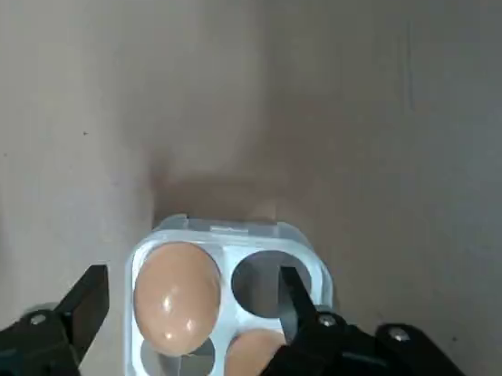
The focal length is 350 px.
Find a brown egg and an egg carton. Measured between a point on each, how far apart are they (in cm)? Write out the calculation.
Brown egg: at (177, 292), depth ≈ 15.4 cm
Egg carton: at (235, 244), depth ≈ 17.0 cm
Offset across the image ≈ 3.2 cm
Depth offset = 17.0 − 15.4 = 1.6 cm
Total distance = √(offset across the image² + depth offset²) = √(3.2² + 1.6²) = 3.6 cm
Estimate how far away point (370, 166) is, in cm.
19.1
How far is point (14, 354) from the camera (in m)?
0.083
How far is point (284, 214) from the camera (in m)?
0.199
